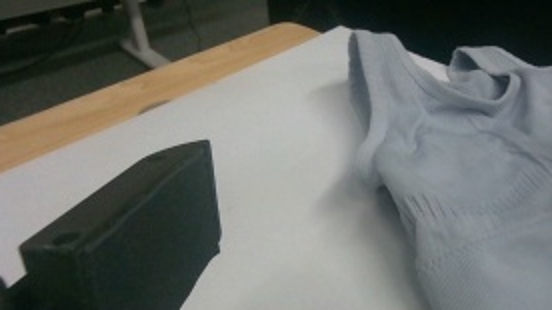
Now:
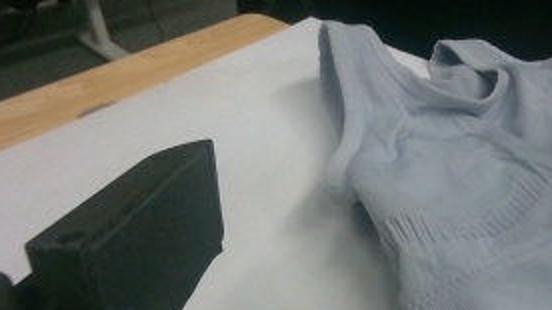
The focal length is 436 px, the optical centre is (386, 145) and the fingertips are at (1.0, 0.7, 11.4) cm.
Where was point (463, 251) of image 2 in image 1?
[470, 225]
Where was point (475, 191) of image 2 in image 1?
[484, 177]
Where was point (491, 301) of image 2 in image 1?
[492, 265]
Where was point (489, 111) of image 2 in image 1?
[501, 110]
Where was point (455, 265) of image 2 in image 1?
[462, 235]
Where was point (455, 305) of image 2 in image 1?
[461, 267]
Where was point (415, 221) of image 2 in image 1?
[430, 199]
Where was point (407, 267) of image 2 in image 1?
[422, 236]
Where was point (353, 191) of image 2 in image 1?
[377, 174]
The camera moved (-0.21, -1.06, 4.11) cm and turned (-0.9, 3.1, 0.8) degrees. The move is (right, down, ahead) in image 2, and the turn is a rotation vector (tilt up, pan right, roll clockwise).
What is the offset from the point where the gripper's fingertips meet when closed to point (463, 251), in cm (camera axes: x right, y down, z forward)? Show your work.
Same point in image 1: (470, 225)
Lens distortion: small
With the camera's turn undone = (470, 225) rotated by (0.9, -3.1, -0.8) degrees = (447, 216)
Parallax in y = 216 - 251 = -35 px
Pixels from centre = 216 - 145 = 71 px
Depth = (focal length * move down - pixels from centre * move ahead) / parallax = (436 * (-1.06) - 71 * 4.11) / (-35) = (-462.16 - 291.81) / (-35) = -753.97 / (-35) = 21.5 cm
Right of the camera = (x - centre x) * depth / focal length = (463 - 386) * 21.5 / 436 = 3.8 cm
Down from the camera = (y - centre y) * depth / focal length = (251 - 145) * 21.5 / 436 = 5.2 cm
Offset = (right, down, depth) - fingertips = (3.8, 5.2, 21.5) - (1.0, 0.7, 11.4) = (2.8, 4.5, 10.1) cm
Is that point where the fingertips would close? no
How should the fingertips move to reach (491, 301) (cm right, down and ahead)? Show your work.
Same point in image 1: (492, 265)
Lens distortion: small
With the camera's turn undone = (492, 265) rotated by (0.9, -3.1, -0.8) degrees = (469, 255)
Parallax in y = 255 - 301 = -46 px
Pixels from centre = 255 - 145 = 110 px
Depth = (focal length * move down - pixels from centre * move ahead) / parallax = (436 * (-1.06) - 110 * 4.11) / (-46) = (-462.16 - 452.1) / (-46) = -914.26 / (-46) = 19.9 cm
Right of the camera = (x - centre x) * depth / focal length = (491 - 386) * 19.9 / 436 = 4.8 cm
Down from the camera = (y - centre y) * depth / focal length = (301 - 145) * 19.9 / 436 = 7.1 cm
Offset = (right, down, depth) - fingertips = (4.8, 7.1, 19.9) - (1.0, 0.7, 11.4) = (3.8, 6.4, 8.5) cm
Is that point where the fingertips would close? no
